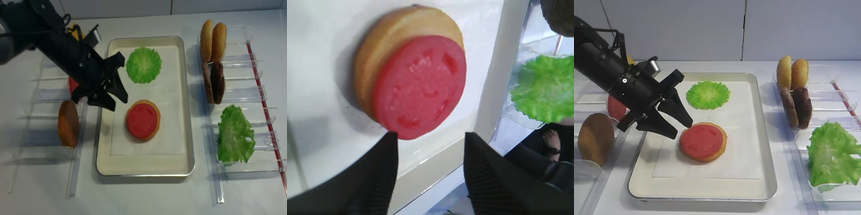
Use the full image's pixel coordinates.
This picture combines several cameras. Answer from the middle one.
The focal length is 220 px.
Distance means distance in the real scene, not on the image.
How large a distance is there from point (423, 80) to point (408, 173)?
0.406ft

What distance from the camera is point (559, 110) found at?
1.076 feet

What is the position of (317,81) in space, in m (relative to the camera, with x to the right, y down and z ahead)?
(-0.067, -0.009, 0.131)

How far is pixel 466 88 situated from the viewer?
9.56 inches

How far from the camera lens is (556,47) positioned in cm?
40.5

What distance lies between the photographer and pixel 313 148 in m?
0.148

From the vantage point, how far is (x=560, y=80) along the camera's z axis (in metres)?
0.294

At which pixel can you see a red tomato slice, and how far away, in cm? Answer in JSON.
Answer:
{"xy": [421, 87], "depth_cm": 16.0}

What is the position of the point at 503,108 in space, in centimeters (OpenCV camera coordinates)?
(11.5, 1.7, 34.8)

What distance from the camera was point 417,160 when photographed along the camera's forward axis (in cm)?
23.8

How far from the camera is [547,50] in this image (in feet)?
1.249

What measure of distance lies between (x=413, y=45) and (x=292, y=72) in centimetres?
7.0

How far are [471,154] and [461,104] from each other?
15.0 cm

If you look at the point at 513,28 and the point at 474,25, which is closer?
the point at 474,25

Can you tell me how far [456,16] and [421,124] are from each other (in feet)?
0.313

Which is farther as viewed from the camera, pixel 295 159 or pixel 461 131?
pixel 461 131

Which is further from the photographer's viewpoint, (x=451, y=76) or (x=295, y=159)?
(x=451, y=76)

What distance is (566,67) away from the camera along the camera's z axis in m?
0.287
